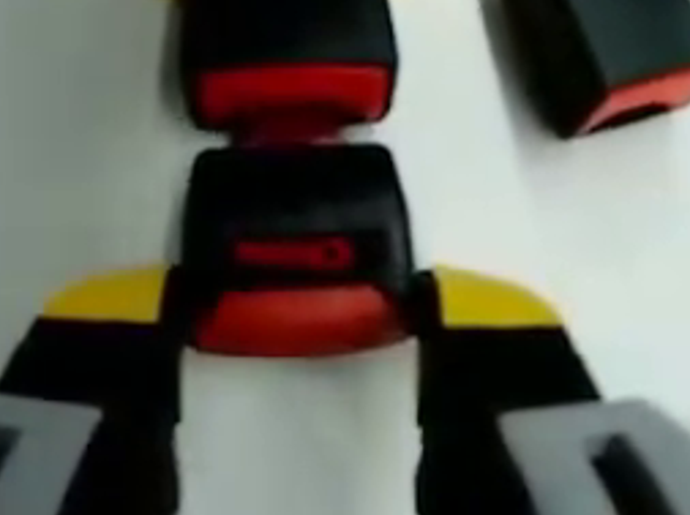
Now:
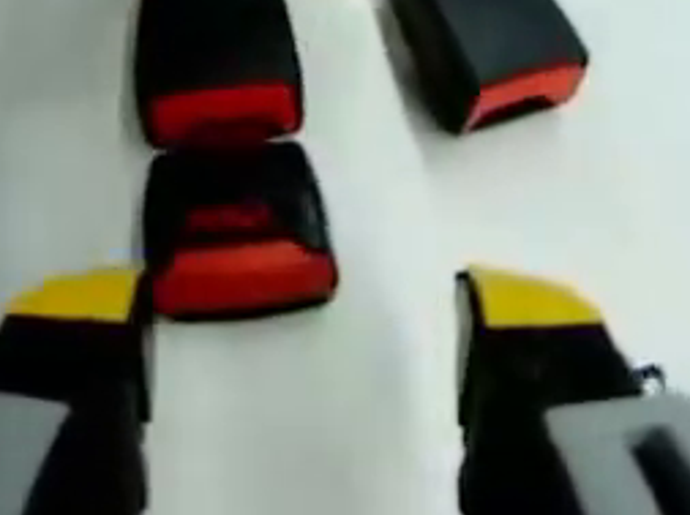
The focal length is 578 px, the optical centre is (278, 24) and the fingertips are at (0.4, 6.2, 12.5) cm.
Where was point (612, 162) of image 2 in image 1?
out of view
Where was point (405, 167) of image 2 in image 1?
[505, 171]
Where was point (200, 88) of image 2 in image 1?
[261, 64]
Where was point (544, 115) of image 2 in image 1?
[661, 120]
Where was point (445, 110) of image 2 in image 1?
[557, 107]
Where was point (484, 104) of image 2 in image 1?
[608, 108]
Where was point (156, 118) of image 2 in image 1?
[205, 95]
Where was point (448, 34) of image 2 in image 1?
[573, 23]
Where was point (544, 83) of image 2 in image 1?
[672, 87]
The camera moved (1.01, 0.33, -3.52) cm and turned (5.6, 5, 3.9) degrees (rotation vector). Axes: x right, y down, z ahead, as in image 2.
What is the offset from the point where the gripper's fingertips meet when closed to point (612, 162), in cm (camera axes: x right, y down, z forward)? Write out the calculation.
Same point in image 1: out of view, so can't triangulate
Estimated depth ≈ 17.4 cm
Right of the camera ≈ 11.7 cm
Down from the camera ≈ 4.8 cm
Offset = (right, down, depth) - fingertips = (11.7, 4.8, 17.4) - (0.4, 6.2, 12.5) = (11.3, -1.4, 4.9) cm
Between the fingers? no
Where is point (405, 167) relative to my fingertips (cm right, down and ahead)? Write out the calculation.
Same point in image 1: (505, 171)
Lens distortion: too large to triangulate
Estimated depth ≈ 17.6 cm
Right of the camera ≈ 4.0 cm
Down from the camera ≈ 4.5 cm
Offset = (right, down, depth) - fingertips = (4.0, 4.5, 17.6) - (0.4, 6.2, 12.5) = (3.6, -1.7, 5.1) cm
Between the fingers? no
